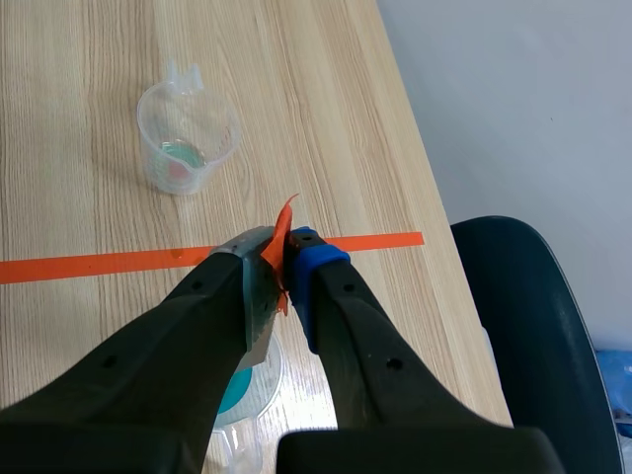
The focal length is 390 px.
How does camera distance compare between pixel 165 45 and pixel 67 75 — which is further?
pixel 165 45

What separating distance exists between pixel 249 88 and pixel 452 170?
0.82 metres

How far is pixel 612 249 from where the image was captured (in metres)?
1.18

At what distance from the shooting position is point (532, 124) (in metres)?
0.95

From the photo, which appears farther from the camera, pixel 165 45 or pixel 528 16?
pixel 528 16

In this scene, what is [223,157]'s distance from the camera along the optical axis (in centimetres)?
36.2

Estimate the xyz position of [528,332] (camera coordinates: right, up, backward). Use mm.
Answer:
(300, -141, -555)

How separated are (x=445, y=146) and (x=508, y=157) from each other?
6.67 inches

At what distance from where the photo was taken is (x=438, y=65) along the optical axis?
36.37 inches

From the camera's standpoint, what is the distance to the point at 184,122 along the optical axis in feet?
1.49

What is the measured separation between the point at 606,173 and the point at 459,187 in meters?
0.38

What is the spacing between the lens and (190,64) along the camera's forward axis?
48.4 cm

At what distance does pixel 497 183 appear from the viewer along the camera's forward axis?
1142mm

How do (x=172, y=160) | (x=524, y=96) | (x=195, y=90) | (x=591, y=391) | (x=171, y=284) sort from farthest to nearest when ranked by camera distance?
(x=524, y=96), (x=591, y=391), (x=195, y=90), (x=171, y=284), (x=172, y=160)

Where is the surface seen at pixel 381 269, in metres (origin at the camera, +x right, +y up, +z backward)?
(0.079, -0.045, -0.515)

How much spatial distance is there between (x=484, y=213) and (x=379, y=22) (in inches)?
30.52

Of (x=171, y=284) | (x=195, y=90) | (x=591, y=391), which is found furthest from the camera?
(x=591, y=391)

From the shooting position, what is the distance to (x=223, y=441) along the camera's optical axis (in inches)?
14.35

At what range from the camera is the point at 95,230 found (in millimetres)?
372

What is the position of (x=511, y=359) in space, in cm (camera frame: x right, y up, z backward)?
(28.0, -18.5, -56.7)

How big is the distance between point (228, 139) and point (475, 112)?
0.77 m

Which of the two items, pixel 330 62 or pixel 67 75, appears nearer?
pixel 67 75

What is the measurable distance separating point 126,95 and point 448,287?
0.48 m
